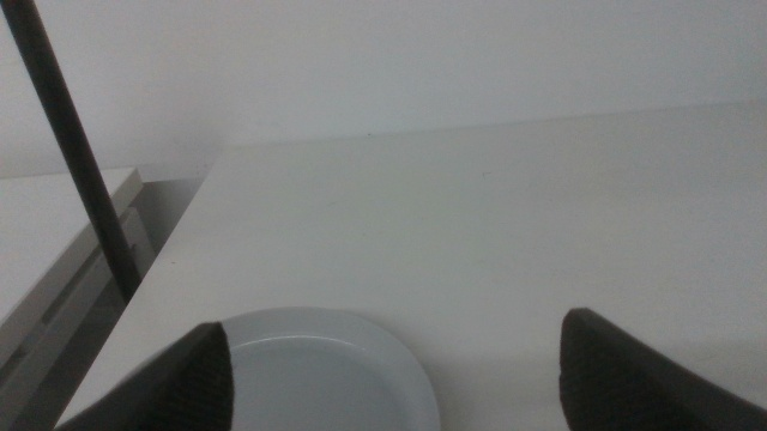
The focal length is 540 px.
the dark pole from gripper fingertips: 36.8 centimetres
